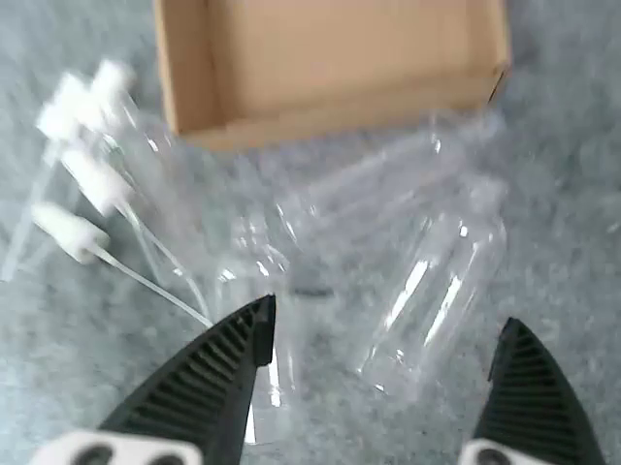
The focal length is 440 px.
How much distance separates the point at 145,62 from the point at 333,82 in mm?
129

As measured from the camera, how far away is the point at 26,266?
29.9 cm

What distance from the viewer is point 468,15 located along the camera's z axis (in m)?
0.235

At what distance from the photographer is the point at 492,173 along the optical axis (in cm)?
22.0

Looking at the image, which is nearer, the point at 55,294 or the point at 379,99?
the point at 379,99

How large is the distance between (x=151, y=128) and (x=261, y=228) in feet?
0.330

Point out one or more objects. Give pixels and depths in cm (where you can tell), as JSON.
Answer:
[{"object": "clear bottle", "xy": [435, 281]}, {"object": "cardboard box", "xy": [339, 110], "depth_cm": 22.2}, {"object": "white spray tops", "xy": [81, 96], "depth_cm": 28.5}, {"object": "grey carpet", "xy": [571, 175], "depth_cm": 21.2}]

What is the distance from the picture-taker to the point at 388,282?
0.234m

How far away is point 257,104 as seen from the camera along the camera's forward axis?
0.270 meters

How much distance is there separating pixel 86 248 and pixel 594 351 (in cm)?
28.6

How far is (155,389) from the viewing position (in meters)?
0.089

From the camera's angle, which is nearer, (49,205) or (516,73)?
(516,73)

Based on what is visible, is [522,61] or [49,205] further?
[49,205]

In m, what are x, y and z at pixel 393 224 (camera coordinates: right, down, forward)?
(0.039, -0.005, 0.233)

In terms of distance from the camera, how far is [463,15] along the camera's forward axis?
0.241m

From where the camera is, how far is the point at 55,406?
288 millimetres

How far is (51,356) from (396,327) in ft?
0.748

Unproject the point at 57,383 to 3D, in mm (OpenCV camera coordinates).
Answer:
(-172, 98, 288)
